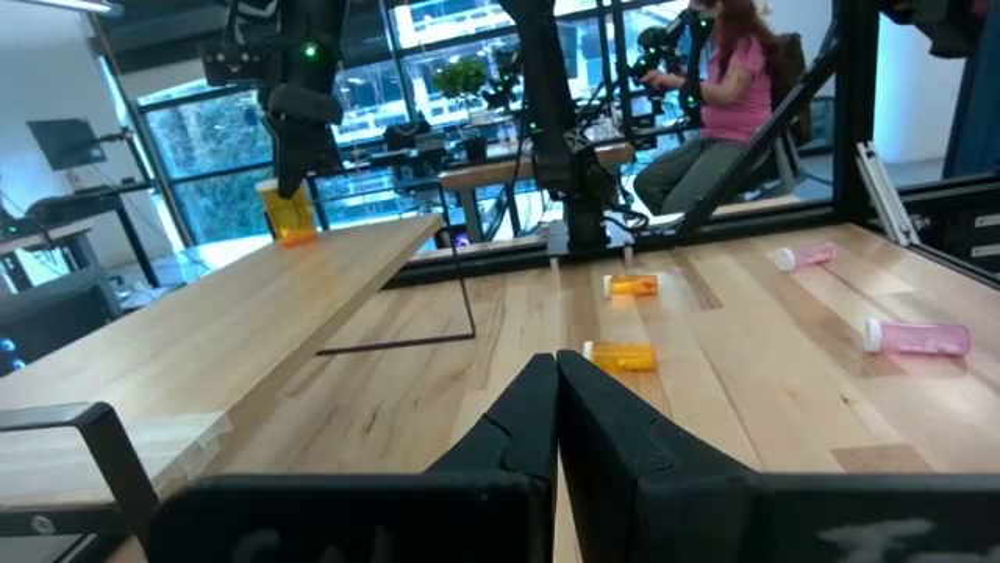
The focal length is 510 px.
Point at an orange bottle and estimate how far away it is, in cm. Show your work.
Location: (288, 215)
Edge pixels: (269, 216), (310, 203)
Apparent size = √((310 - 269)² + (216 - 203)²) = 43 px
Real size ≈ 4.1 cm
Depth = focal length · real size / apparent size = 510 · 4.1 / 43 = 48.6 cm
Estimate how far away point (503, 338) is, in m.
0.564
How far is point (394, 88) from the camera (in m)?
4.075
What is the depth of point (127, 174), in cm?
383.3
